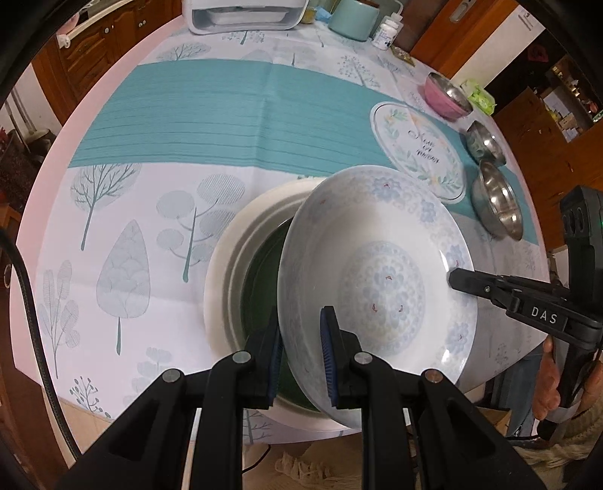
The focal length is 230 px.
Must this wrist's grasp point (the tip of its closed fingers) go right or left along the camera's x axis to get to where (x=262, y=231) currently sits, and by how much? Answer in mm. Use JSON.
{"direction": "left", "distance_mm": 30}

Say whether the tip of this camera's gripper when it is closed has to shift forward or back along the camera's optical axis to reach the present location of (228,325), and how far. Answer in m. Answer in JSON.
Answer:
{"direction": "forward", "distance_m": 0.026}

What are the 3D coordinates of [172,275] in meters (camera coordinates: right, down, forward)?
(-0.105, 0.016, 0.171)

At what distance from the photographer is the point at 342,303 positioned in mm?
143

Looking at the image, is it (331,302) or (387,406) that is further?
(331,302)

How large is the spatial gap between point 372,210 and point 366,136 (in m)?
0.17

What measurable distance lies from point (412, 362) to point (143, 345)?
21.8 cm

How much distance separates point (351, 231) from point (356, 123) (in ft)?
0.69

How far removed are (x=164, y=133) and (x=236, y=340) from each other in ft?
0.75

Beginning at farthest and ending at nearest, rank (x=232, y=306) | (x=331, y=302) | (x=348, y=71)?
(x=348, y=71) > (x=232, y=306) > (x=331, y=302)

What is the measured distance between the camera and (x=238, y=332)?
0.16 metres

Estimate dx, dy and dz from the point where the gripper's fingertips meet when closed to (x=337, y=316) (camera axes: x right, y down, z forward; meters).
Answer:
(0.024, 0.003, 0.010)

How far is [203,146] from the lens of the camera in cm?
20.8

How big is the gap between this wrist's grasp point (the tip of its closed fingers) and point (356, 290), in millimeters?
43

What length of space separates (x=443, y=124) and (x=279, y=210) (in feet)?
1.42

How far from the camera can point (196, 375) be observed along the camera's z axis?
7.2 cm

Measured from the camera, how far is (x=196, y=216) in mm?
189

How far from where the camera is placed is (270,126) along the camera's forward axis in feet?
0.77

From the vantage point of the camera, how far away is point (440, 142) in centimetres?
32.9

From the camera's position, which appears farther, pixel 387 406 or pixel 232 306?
pixel 232 306

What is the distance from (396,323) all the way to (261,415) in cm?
13.2

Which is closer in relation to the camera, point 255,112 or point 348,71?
point 255,112

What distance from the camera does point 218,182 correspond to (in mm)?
202

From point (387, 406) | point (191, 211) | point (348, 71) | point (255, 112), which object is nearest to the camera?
point (387, 406)

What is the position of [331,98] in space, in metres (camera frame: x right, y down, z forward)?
(0.046, -0.229, 0.279)

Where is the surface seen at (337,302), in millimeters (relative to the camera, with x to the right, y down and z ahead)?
(23, 29, 142)

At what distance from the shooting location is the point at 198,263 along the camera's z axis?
0.18 m
